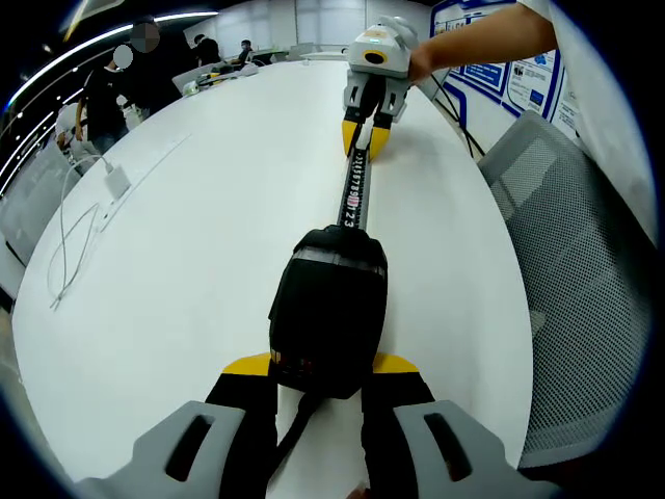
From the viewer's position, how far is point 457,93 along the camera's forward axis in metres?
1.98

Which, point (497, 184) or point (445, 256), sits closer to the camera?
point (445, 256)

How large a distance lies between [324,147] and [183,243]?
0.743 feet

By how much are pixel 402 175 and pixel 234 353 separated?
0.865 ft

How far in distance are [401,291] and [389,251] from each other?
0.129 ft

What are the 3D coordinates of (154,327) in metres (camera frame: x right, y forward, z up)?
(-0.151, 0.141, -0.065)

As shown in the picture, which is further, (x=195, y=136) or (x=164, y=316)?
(x=195, y=136)

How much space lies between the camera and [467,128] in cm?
204.9

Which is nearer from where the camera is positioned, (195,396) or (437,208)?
(195,396)

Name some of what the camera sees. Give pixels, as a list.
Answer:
- grey mesh chair (560,260)

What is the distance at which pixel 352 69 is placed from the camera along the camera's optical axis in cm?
21.3

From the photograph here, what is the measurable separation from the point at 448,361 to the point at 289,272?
139 millimetres

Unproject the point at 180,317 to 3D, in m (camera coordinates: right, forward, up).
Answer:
(-0.122, 0.149, -0.054)

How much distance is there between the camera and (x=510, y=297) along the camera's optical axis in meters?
0.16

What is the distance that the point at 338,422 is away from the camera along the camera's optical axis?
0.11 metres

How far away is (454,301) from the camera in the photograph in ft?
0.52

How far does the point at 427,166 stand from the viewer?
0.887 feet

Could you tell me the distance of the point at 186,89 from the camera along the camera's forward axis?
27.76 inches
